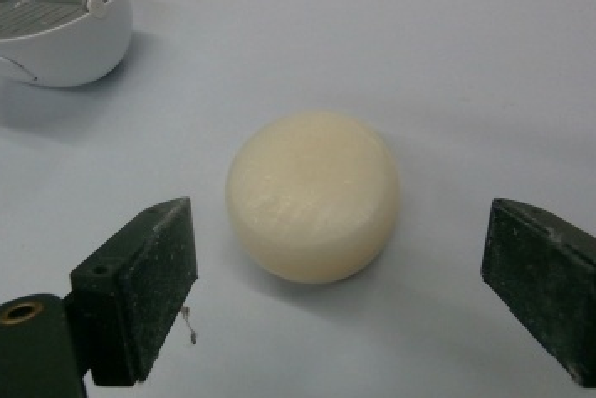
What depth would a depth sensor at the camera report for the cream-white smooth ball?
Answer:
13.0 cm
Jaw opening for the cream-white smooth ball?
Answer:
6.4 cm
